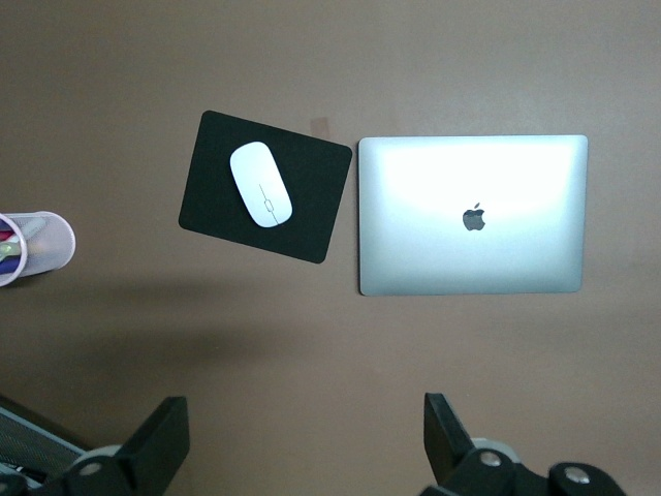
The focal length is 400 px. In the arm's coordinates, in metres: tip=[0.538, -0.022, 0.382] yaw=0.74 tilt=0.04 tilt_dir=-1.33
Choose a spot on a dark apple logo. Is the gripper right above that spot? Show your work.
Dark apple logo: at (473, 221)
Going straight down, the gripper lands at: (331, 263)
Error right in the image ~ 0.191 m
Error up in the image ~ 0.055 m
Image right, in the arm's axes = (cos(yaw), sin(yaw)) = (cos(0.74), sin(0.74)) = (0.738, 0.674)
Image up, in the arm's axes = (-sin(yaw), cos(yaw)) = (-0.674, 0.738)
Move = error right * image right + error up * image up = 0.191 * (0.738, 0.674) + 0.055 * (-0.674, 0.738) = (0.104, 0.169) m
Target = tip + move = (0.538, -0.022) + (0.104, 0.169) = (0.642, 0.147) m
Distance to move = sqrt(0.104**2 + 0.169**2) = 0.198 m
Lined up (within 0.02 m)? 0.198 >= 0.02, so no
